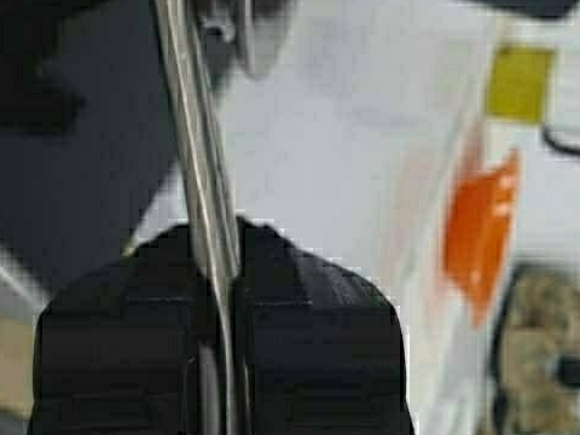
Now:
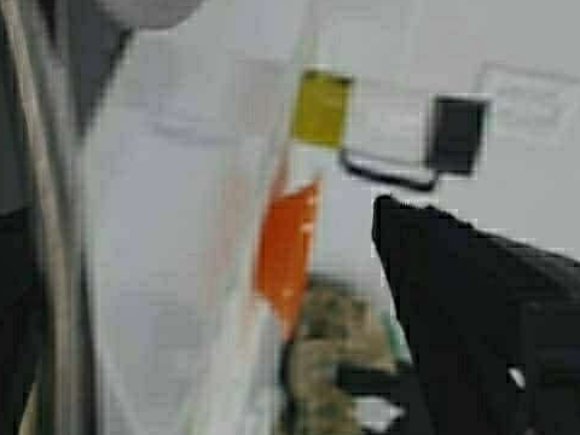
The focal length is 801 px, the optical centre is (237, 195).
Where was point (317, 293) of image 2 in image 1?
[530, 282]
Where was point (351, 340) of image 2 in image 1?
[571, 330]
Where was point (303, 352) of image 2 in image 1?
[515, 342]
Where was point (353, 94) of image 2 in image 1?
[556, 66]
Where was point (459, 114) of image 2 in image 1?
out of view
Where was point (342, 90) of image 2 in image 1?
[545, 61]
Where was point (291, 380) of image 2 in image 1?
[501, 370]
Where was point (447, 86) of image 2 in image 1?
out of view
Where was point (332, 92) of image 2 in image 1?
[536, 64]
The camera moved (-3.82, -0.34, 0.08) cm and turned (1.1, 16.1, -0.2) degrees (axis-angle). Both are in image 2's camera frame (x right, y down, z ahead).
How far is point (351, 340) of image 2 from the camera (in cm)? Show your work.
Match in image 1: (571, 330)
Lens distortion: small
Corrected for the turn = (571, 330) rotated by (-1.1, -16.1, 0.2) degrees = (329, 336)
Shift in x = 329 − 351 = -22 px
Pixels from centre = 329 − 237 = 92 px
Depth = (focal length × move right − pixels from centre × move ahead) ÷ shift = (801 × (-3.82) − 92 × 0.08) ÷ (-22) = (-3059.82 − 7.36) ÷ (-22) = -3067.18 ÷ (-22) = 139.4 cm
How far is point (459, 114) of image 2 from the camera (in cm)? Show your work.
Match in image 1: out of view, so can't triangulate
Depth ≈ 77.3 cm
